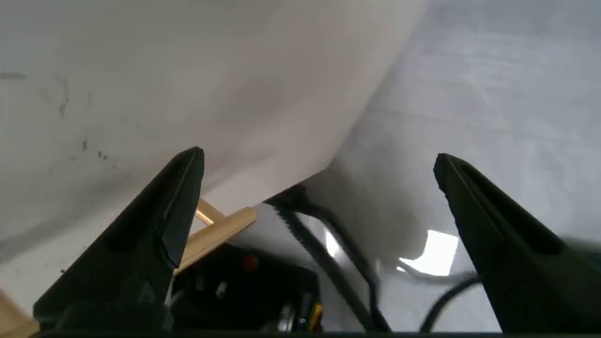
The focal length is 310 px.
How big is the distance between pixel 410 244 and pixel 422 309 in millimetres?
157

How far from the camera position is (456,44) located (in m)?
0.622

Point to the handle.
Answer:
(221, 228)

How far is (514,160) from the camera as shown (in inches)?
23.57

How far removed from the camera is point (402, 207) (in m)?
0.678

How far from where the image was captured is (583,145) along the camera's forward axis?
1.846 ft

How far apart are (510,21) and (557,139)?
244 mm

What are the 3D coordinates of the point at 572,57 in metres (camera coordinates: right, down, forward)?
(0.502, -0.203, 0.563)

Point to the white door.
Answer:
(189, 84)

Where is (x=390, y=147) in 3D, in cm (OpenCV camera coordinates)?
(19.8, -4.4, 67.1)

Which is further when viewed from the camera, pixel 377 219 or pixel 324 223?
pixel 377 219

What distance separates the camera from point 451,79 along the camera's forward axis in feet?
2.055

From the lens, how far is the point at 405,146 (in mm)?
661

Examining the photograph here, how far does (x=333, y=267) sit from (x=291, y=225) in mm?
97

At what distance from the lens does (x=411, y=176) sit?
2.176ft

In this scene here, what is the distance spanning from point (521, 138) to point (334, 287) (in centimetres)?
45.9

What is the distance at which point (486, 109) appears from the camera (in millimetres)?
609
